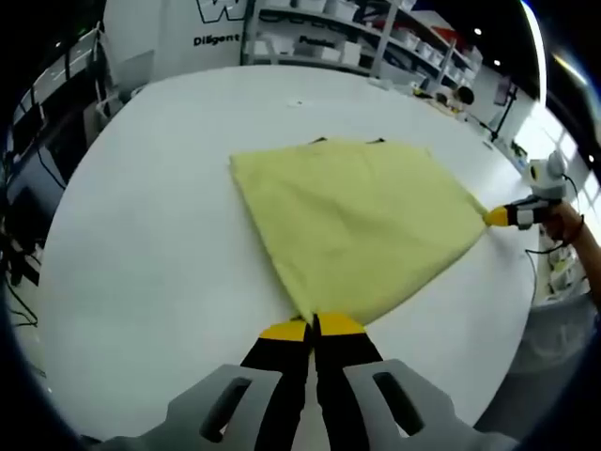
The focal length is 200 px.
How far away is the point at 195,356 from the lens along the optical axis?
97 millimetres

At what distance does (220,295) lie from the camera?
12.7cm

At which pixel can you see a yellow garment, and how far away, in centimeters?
(357,225), 16.2 centimeters

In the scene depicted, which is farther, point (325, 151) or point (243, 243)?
point (325, 151)

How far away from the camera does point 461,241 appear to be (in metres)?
0.18

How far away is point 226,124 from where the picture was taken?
27.1 cm

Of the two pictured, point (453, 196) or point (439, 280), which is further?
point (453, 196)

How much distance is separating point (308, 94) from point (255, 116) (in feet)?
0.69

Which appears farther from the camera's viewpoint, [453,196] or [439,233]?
[453,196]

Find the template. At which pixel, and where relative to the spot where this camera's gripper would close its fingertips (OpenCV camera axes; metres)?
[322, 145], offset (0.027, -0.157, 0.128)

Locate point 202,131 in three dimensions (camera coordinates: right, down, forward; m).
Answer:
(-0.157, -0.144, 0.253)

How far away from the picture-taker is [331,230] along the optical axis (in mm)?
156

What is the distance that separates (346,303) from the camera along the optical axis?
0.12 meters

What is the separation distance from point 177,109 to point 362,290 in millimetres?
458

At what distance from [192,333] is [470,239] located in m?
0.30

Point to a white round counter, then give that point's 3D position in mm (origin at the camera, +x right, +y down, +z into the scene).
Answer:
(141,235), at (-151, 10, 139)

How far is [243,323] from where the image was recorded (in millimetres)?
119

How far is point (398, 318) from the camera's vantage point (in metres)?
0.13

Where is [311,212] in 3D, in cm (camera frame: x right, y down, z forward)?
(0.6, -1.0, 16.4)

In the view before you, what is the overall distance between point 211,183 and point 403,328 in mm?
224
